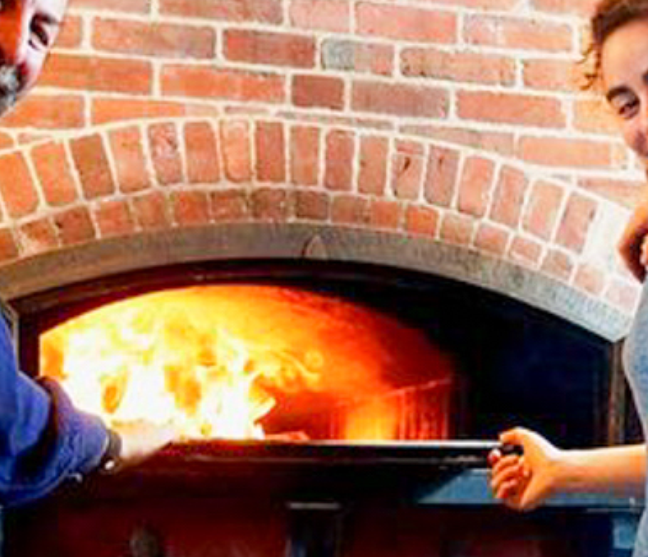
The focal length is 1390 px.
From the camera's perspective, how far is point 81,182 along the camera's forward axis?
95.6 inches

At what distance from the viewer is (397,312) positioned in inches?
105

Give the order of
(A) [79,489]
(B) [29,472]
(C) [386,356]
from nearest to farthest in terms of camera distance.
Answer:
(B) [29,472] → (A) [79,489] → (C) [386,356]

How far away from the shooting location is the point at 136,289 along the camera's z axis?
2460 mm

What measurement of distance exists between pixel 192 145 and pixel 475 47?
1.87ft

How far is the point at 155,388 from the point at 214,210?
1.22 feet

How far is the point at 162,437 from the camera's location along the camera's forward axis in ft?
6.76

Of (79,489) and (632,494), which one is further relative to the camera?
(79,489)

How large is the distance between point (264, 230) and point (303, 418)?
0.57 m

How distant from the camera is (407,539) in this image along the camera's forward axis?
2510 millimetres

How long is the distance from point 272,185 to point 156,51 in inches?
12.2

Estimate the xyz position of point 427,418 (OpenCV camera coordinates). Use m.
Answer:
(0.21, 0.28, 2.77)

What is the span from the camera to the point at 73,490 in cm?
237

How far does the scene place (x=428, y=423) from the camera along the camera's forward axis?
9.06ft

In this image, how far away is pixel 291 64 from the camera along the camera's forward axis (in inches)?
99.8

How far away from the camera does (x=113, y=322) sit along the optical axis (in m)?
2.63

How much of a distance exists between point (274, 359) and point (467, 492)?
1.98 feet

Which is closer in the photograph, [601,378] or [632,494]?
[632,494]

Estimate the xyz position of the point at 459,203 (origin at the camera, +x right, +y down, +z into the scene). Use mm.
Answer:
(249, -137, 2562)

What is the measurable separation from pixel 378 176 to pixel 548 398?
1.82ft

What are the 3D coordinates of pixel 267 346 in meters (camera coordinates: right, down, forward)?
(-0.11, 0.14, 2.79)

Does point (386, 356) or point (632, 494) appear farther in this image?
point (386, 356)

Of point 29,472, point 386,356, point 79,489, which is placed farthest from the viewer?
point 386,356
